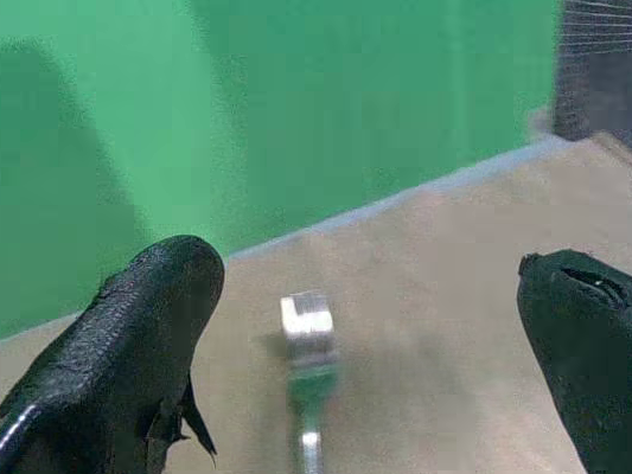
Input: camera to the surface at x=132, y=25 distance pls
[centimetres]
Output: 29.9 centimetres
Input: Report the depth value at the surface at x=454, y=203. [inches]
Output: 14.7 inches
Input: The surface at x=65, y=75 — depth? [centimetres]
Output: 30.6 centimetres
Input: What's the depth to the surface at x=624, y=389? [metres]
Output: 0.069 metres
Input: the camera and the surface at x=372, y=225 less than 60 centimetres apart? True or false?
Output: true
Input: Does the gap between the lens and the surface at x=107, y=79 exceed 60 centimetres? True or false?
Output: false
